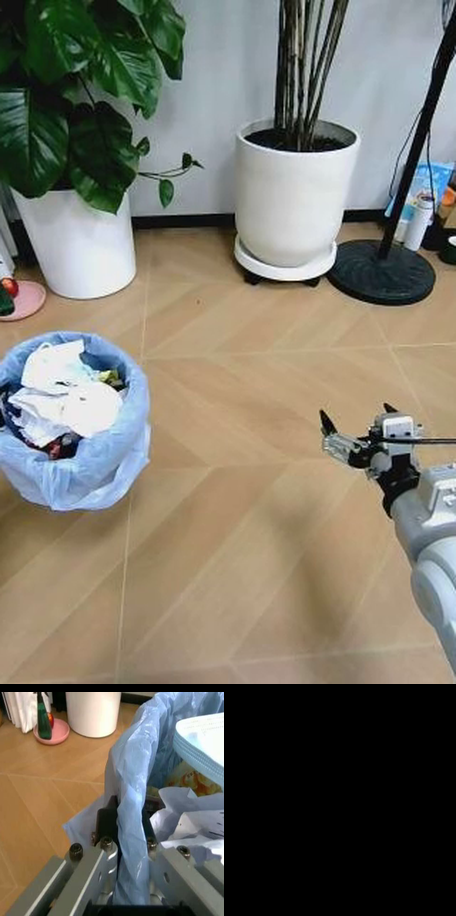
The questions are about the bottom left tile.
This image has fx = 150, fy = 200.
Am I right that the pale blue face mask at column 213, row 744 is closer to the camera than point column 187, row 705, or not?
Yes
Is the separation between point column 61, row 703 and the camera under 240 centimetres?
Yes
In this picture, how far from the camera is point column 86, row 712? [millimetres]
I'd estimate 862 millimetres.
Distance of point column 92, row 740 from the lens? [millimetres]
Somewhere near 942 millimetres.
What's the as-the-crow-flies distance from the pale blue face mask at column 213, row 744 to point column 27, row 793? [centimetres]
Looks like 70.0 centimetres.
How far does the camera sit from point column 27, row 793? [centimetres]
I'd estimate 65.3 centimetres.
